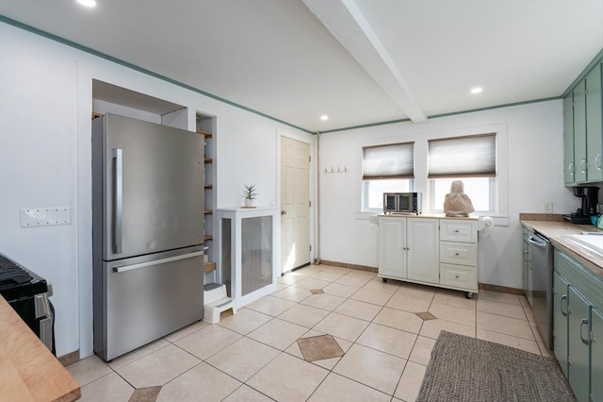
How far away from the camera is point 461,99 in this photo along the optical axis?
322cm

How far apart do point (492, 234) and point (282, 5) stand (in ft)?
11.5

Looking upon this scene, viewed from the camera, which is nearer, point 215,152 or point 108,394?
point 108,394

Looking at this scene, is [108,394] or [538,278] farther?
[538,278]

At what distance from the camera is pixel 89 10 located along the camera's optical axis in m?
1.71

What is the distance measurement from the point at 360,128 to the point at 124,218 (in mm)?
3528

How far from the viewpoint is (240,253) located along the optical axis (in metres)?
2.96

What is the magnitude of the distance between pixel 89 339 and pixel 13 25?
2250mm

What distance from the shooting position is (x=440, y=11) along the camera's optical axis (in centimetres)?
171

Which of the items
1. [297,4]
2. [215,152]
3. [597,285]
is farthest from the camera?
[215,152]

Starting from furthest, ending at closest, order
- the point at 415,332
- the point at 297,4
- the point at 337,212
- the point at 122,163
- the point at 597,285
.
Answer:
the point at 337,212 → the point at 415,332 → the point at 122,163 → the point at 297,4 → the point at 597,285

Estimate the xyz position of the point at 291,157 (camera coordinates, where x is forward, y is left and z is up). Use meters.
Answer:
(4.40, 0.16, 0.70)

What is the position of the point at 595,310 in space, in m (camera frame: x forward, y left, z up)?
(1.29, -1.37, -0.51)

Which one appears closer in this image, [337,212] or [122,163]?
[122,163]

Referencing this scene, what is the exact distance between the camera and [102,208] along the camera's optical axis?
2.05m

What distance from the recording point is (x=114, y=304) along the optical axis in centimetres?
204

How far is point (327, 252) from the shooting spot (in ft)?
15.8

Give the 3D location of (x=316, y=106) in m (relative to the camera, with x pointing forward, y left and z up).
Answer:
(3.49, -0.18, 1.20)

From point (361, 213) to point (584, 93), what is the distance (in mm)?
2771

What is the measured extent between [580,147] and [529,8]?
1722 millimetres

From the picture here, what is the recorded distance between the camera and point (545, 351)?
2.12m

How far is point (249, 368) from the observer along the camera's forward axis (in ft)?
6.45

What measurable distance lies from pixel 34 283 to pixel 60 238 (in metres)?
0.82
